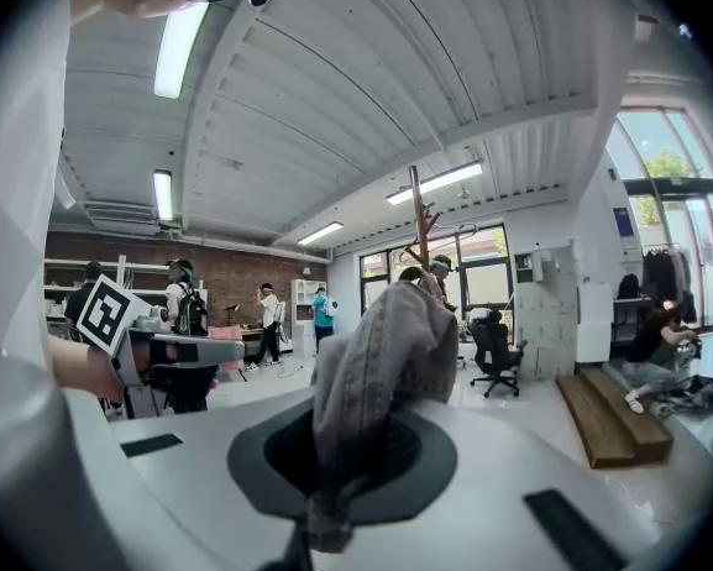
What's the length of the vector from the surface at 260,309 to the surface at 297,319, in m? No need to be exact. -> roughly 0.97 m
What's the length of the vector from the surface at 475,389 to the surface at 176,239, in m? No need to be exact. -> roughly 5.65 m
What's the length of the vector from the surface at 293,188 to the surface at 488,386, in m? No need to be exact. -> roughly 3.97 m
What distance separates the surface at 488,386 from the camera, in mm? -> 2076 mm, roughly.
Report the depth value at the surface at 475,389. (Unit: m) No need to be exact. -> 2.05 m, roughly.
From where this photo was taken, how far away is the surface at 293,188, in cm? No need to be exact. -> Approximately 253 cm.
